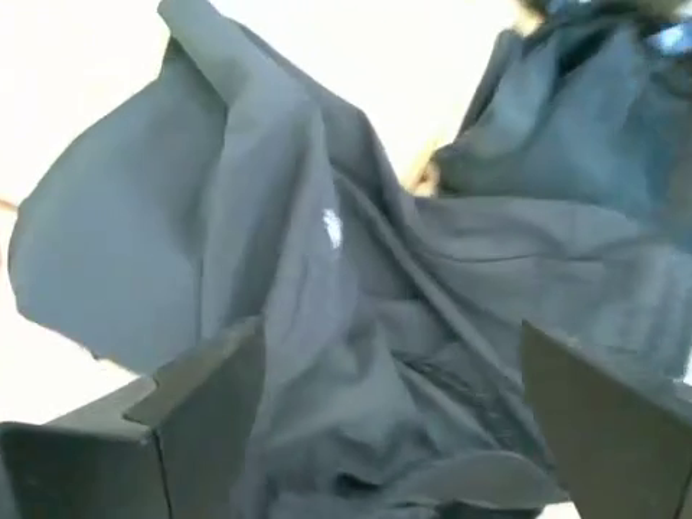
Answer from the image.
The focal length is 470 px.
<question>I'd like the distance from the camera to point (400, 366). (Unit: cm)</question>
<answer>32.5 centimeters.</answer>
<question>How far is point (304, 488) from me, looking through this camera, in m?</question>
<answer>0.275 meters.</answer>
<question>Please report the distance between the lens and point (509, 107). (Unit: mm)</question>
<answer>361 millimeters.</answer>
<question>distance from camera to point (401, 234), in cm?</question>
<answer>34.6 centimeters.</answer>
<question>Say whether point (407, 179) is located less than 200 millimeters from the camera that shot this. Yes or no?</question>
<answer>No.</answer>
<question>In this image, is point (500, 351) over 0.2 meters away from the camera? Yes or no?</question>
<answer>Yes.</answer>
